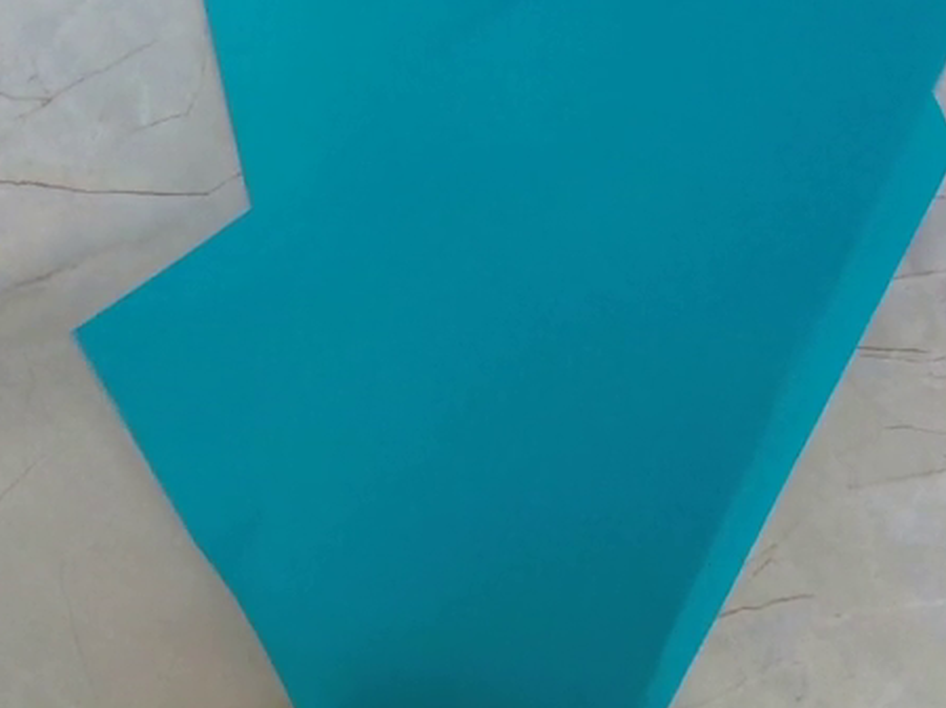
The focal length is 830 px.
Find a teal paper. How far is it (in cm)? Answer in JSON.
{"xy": [541, 379], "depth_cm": 9.9}
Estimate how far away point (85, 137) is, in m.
0.111
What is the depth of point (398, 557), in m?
0.099
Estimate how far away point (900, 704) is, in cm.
10.6
